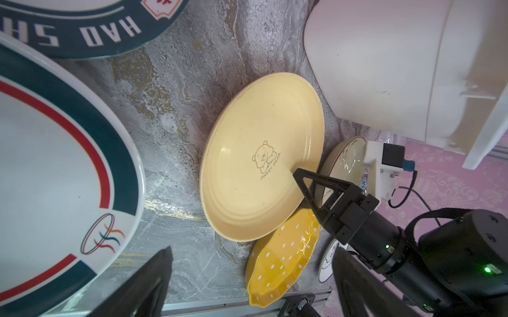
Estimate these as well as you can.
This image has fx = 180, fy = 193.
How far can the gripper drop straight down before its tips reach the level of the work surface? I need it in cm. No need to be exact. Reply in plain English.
The fingertips are 11 centimetres off the work surface.
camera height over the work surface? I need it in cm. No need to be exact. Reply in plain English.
The lens's height over the work surface is 17 centimetres.
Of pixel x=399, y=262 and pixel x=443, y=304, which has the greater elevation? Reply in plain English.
Of pixel x=399, y=262 and pixel x=443, y=304, pixel x=443, y=304 is higher.
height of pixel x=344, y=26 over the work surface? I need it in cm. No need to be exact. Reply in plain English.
Pixel x=344, y=26 is 5 centimetres above the work surface.
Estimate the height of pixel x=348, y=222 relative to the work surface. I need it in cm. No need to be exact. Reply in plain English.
Pixel x=348, y=222 is 11 centimetres above the work surface.
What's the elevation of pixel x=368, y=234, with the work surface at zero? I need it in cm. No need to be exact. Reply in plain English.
Pixel x=368, y=234 is 12 centimetres above the work surface.
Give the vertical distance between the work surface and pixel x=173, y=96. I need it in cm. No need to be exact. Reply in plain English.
Measured up from the work surface, pixel x=173, y=96 is at 0 centimetres.
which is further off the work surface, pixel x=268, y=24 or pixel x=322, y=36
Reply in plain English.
Of pixel x=268, y=24 and pixel x=322, y=36, pixel x=322, y=36 is higher.
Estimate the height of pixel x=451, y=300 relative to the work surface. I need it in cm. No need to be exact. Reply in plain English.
Relative to the work surface, the height of pixel x=451, y=300 is 20 centimetres.
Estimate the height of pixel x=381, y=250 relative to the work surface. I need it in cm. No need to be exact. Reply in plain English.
Relative to the work surface, the height of pixel x=381, y=250 is 14 centimetres.
